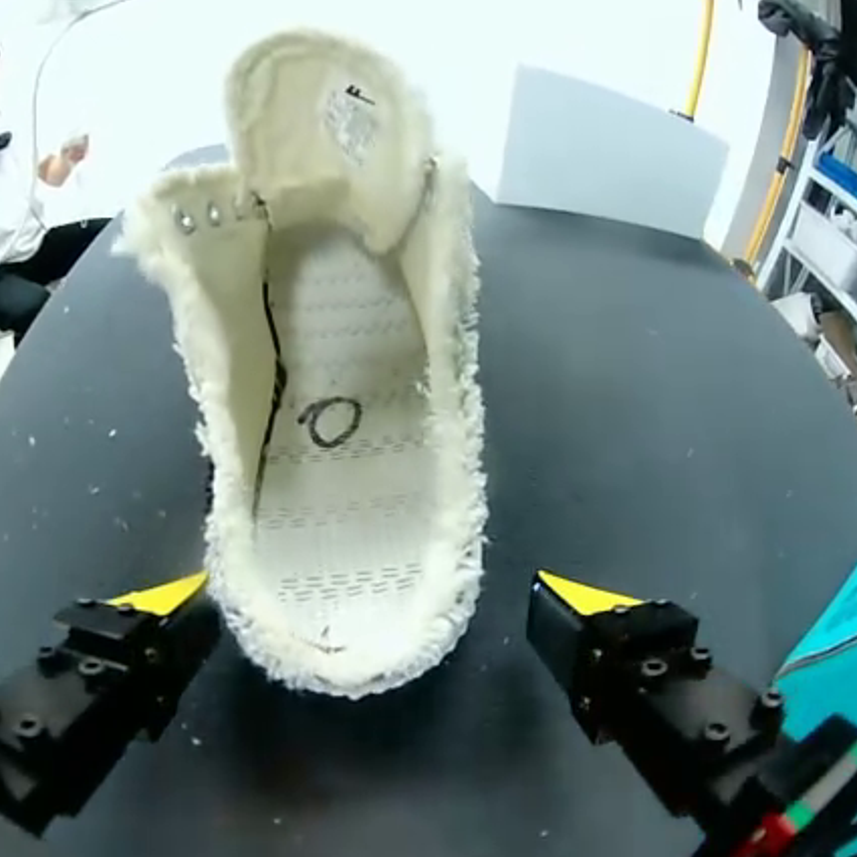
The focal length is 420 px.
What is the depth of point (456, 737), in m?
0.097
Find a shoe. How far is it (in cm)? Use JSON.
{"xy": [372, 386], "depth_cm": 16.9}
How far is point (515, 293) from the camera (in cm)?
23.7
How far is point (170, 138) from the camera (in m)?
0.932
